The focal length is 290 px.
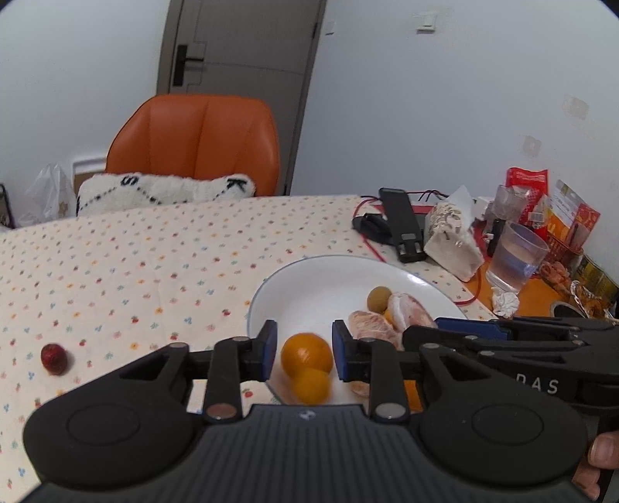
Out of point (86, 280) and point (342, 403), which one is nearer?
point (342, 403)

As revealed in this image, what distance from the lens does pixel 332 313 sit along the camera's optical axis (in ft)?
0.896

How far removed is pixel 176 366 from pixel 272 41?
5.717 ft

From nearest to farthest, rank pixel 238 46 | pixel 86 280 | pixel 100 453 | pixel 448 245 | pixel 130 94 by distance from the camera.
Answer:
pixel 100 453 → pixel 86 280 → pixel 448 245 → pixel 130 94 → pixel 238 46

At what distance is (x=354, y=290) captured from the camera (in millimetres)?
292

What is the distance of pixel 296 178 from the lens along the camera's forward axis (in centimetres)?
181.3

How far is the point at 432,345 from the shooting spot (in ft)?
0.324

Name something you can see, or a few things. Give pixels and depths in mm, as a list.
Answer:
- white plate (271,294): 241 mm
- dotted tablecloth (155,263): 295 mm
- smaller orange (312,385): 168 mm

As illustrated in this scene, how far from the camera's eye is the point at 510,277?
14.62 inches

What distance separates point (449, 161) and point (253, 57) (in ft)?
3.906

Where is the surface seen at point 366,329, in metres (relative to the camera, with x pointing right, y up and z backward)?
(0.052, -0.062, -0.245)

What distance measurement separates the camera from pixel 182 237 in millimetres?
348

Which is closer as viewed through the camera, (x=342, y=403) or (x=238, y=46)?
(x=342, y=403)

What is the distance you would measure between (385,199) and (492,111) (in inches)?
25.74

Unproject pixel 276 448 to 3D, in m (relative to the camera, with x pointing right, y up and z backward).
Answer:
(-0.006, -0.037, -0.048)

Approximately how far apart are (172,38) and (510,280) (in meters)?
1.674

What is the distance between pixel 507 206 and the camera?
48.5 centimetres

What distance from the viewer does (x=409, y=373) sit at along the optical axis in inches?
3.62
